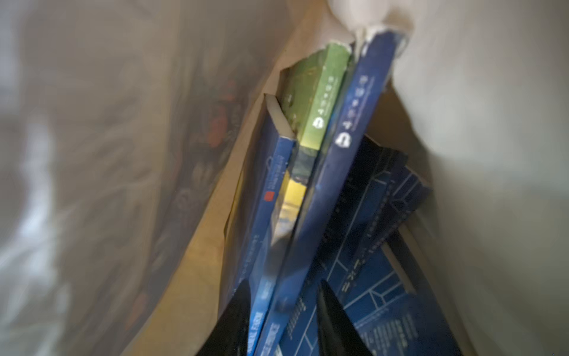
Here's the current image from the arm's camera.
Prompt: How far are the tips of the gripper jaws from the navy book seen at x=347, y=147 (mm)? Just the number.
Response: 68

Prompt: Needed: the hand-frame displacement taking the fingertips to the green book seen at x=320, y=92. Answer in mm.
Response: right: 12, up: 81 and forward: 13

